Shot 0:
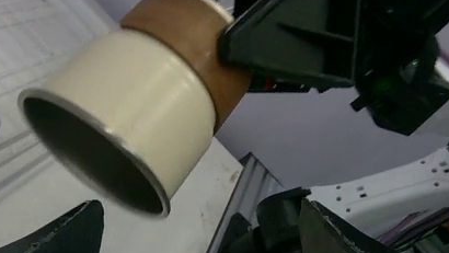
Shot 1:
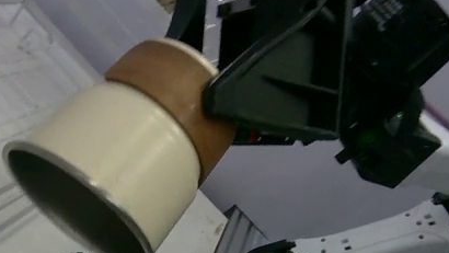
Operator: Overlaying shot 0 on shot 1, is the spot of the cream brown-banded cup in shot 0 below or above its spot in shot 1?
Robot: Above.
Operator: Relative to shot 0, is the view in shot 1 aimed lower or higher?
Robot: Higher.
